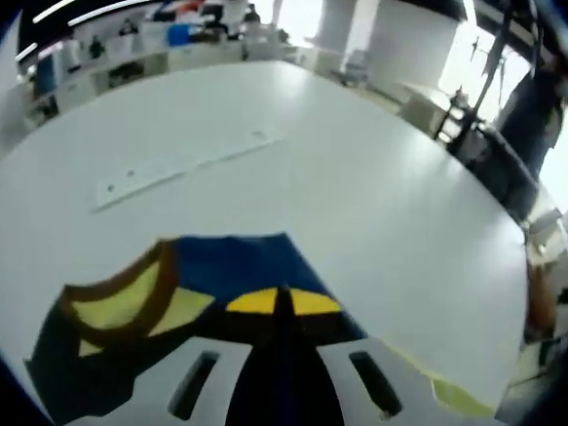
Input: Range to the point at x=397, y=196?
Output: 26.8 centimeters.
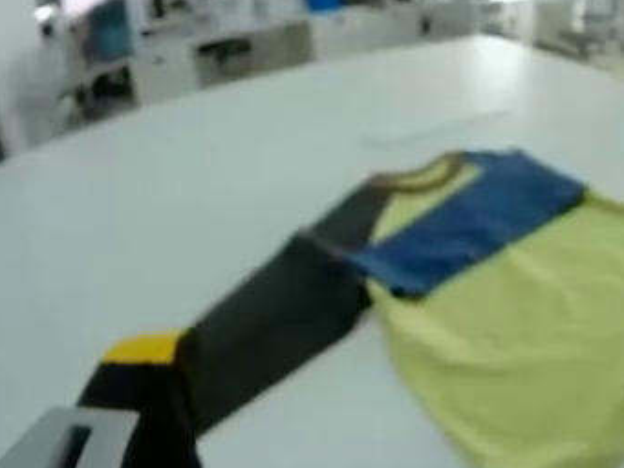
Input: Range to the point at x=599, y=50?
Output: 277.2 centimeters.
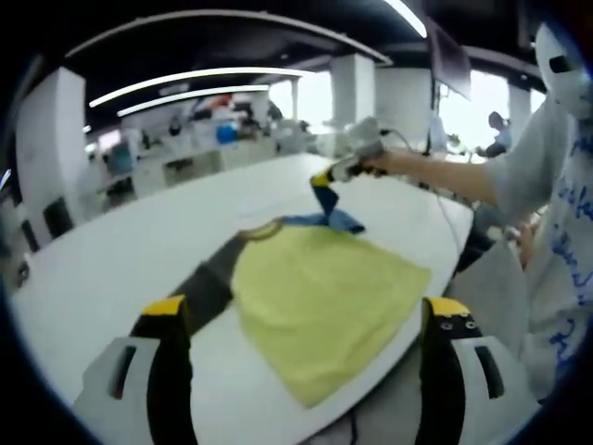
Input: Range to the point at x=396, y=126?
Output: 432.7 centimeters.
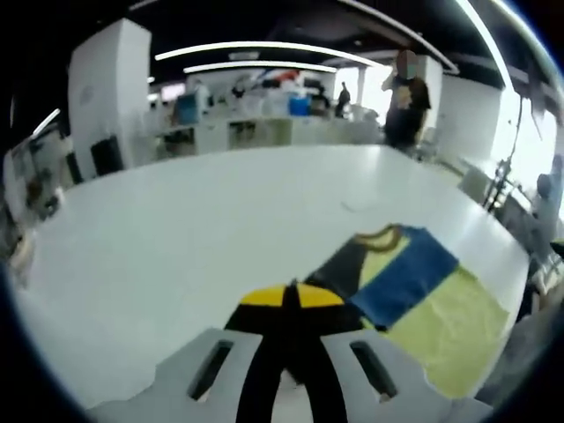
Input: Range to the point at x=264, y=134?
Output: 436.6 centimeters.
